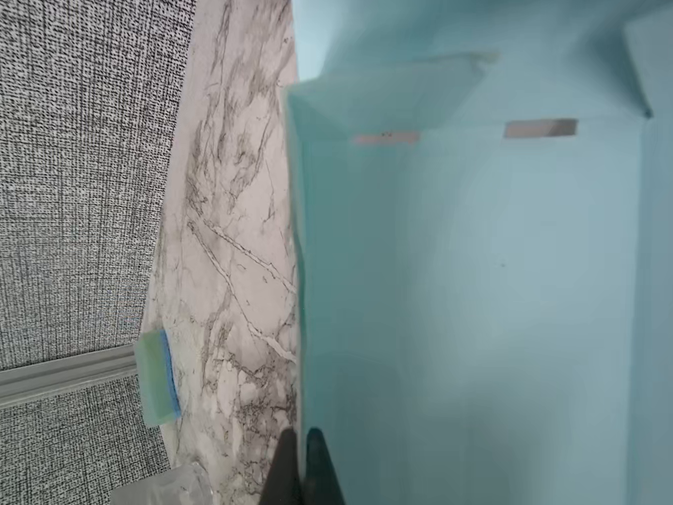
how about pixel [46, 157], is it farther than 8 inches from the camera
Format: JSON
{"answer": true}
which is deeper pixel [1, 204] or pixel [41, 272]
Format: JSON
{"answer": "pixel [41, 272]"}
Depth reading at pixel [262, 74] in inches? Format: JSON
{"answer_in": 9.5}
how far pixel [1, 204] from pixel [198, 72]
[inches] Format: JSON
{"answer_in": 11.1}
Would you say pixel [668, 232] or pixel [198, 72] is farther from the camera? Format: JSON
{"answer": "pixel [198, 72]"}
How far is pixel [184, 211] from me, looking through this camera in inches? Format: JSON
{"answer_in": 14.3}
